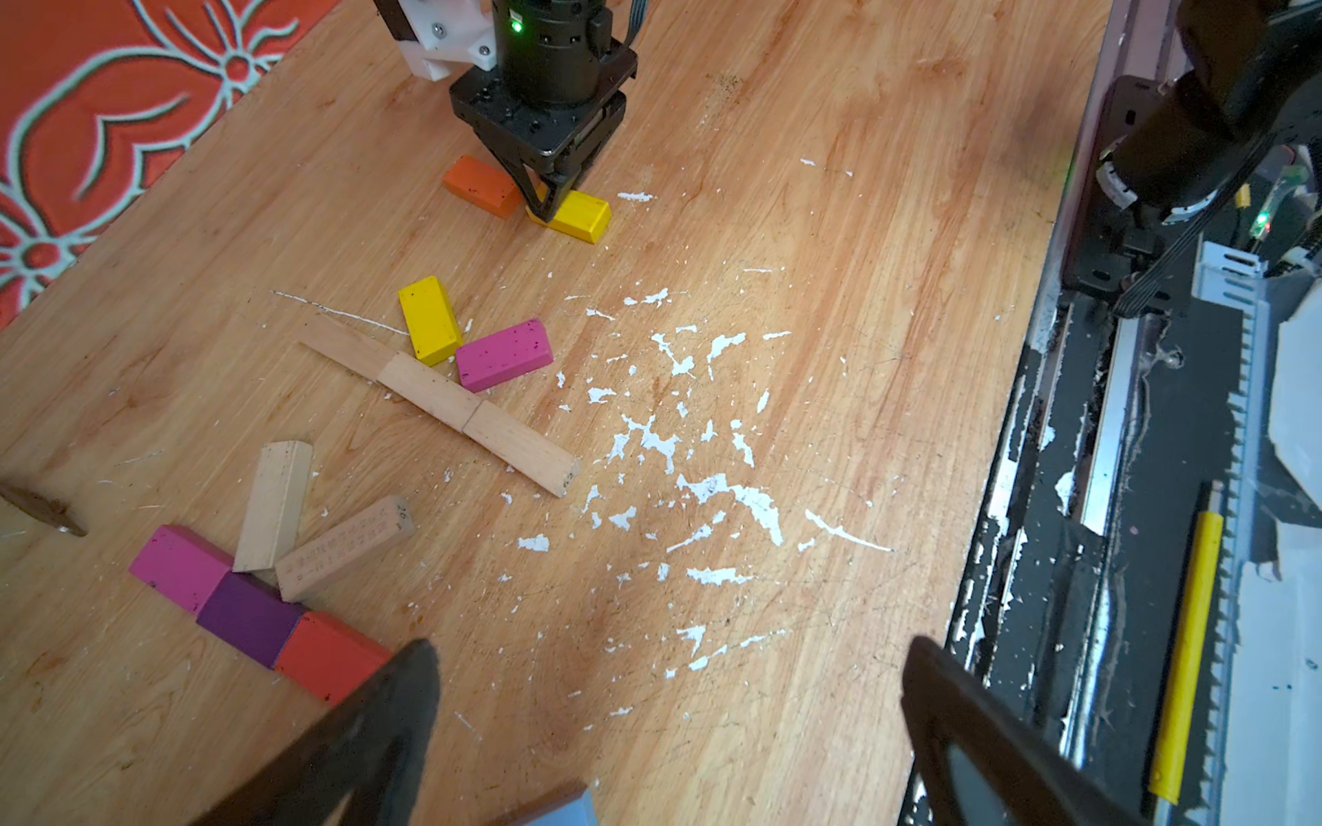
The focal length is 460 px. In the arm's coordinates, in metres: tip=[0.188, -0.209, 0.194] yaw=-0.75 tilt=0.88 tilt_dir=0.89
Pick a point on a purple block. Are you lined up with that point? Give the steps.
Purple block: pixel (246, 618)
Spot straight below the gripper: (695, 629)
Error right in the picture ≈ -0.257 m
Error up in the picture ≈ 0.006 m
Picture right, in the arm's axes = (cos(yaw), sin(yaw)) = (cos(-0.75), sin(-0.75)) = (0.732, -0.682)
Picture up, in the arm's axes = (-sin(yaw), cos(yaw)) = (0.682, 0.732)
Move = error right × picture right + error up × picture up = -0.257 × (0.732, -0.682) + 0.006 × (0.682, 0.732) = (-0.184, 0.180) m
New position = tip + move = (0.188, -0.209) + (-0.184, 0.180) = (0.004, -0.029) m
Distance to move = √((-0.184)² + 0.180²) = 0.257 m
Lined up (within 0.02 m)? 0.257 ≥ 0.02, so no
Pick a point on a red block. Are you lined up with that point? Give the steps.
Red block: pixel (329, 654)
Spot straight below the gripper: (695, 629)
Error right in the picture ≈ -0.202 m
Error up in the picture ≈ -0.011 m
Picture right, in the arm's axes = (cos(yaw), sin(yaw)) = (cos(-0.75), sin(-0.75)) = (0.732, -0.682)
Picture up, in the arm's axes = (-sin(yaw), cos(yaw)) = (0.682, 0.732)
Move = error right × picture right + error up × picture up = -0.202 × (0.732, -0.682) + (-0.011) × (0.682, 0.732) = (-0.155, 0.130) m
New position = tip + move = (0.188, -0.209) + (-0.155, 0.130) = (0.033, -0.079) m
Distance to move = √((-0.155)² + 0.130²) = 0.202 m
Lined up (within 0.02 m)? 0.202 ≥ 0.02, so no
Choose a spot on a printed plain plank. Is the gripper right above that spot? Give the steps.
Printed plain plank: pixel (343, 548)
Spot straight below the gripper: (695, 629)
Error right in the picture ≈ -0.209 m
Error up in the picture ≈ 0.042 m
Picture right, in the arm's axes = (cos(yaw), sin(yaw)) = (cos(-0.75), sin(-0.75)) = (0.732, -0.682)
Picture up, in the arm's axes = (-sin(yaw), cos(yaw)) = (0.682, 0.732)
Move = error right × picture right + error up × picture up = -0.209 × (0.732, -0.682) + 0.042 × (0.682, 0.732) = (-0.124, 0.173) m
New position = tip + move = (0.188, -0.209) + (-0.124, 0.173) = (0.064, -0.036) m
Distance to move = √((-0.124)² + 0.173²) = 0.213 m
Lined up (within 0.02 m)? 0.213 ≥ 0.02, so no
